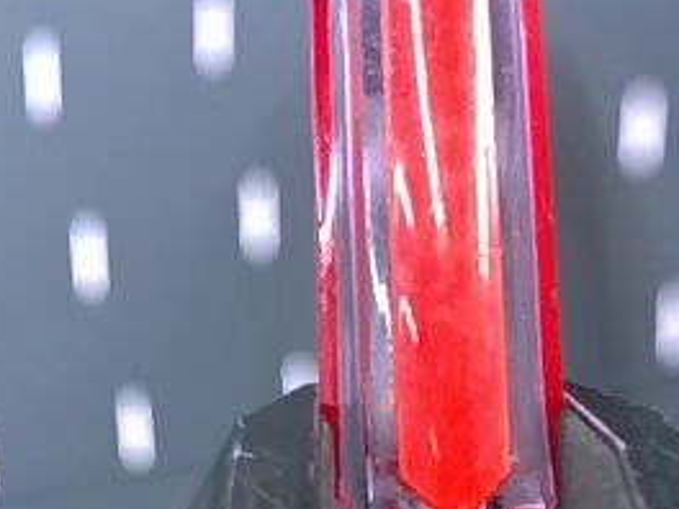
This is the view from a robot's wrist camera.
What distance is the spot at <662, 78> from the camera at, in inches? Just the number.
5.0
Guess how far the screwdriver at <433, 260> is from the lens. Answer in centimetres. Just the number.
8.9
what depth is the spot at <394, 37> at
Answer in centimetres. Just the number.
9.4
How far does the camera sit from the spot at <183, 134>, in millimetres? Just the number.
135
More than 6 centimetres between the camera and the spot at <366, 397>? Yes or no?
Yes
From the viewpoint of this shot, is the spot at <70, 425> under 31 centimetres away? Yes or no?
Yes
